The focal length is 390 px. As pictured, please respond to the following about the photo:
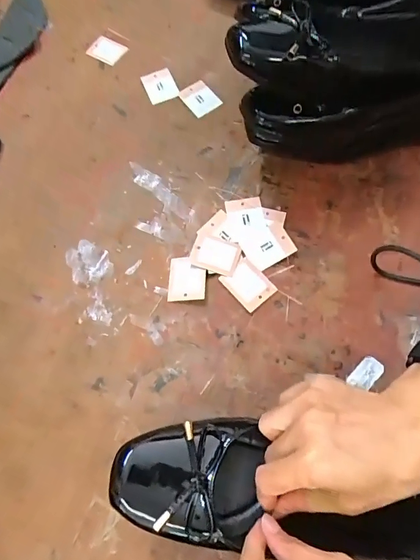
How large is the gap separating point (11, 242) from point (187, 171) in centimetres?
22.1

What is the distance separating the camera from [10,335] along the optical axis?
15.71 inches

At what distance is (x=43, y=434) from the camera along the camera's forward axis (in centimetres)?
36.4

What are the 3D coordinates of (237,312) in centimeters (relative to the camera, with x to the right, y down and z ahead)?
(2.8, 3.2, 39.8)

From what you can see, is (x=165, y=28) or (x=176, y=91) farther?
(x=165, y=28)

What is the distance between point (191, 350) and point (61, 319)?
0.139 meters

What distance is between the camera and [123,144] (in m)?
0.500

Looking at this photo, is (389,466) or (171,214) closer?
(389,466)

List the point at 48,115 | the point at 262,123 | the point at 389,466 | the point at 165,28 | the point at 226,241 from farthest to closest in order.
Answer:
1. the point at 165,28
2. the point at 48,115
3. the point at 226,241
4. the point at 262,123
5. the point at 389,466

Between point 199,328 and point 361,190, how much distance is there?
0.805 ft

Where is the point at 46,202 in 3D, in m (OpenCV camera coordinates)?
(-0.197, -0.093, 0.472)

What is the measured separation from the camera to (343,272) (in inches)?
16.22

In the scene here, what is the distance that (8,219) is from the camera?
1.511 feet

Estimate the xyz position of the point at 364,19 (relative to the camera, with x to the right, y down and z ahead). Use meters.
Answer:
(0.152, -0.257, 0.387)

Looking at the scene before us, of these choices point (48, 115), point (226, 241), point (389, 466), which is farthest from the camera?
point (48, 115)

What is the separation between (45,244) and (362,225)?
1.163 ft

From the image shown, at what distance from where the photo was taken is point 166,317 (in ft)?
1.319

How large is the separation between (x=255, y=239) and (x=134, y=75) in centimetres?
30.7

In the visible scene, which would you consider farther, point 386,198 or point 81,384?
point 386,198

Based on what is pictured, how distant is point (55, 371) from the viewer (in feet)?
1.265

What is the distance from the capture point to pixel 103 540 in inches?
12.93

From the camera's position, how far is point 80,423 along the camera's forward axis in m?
0.367

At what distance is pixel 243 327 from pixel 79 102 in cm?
38.3
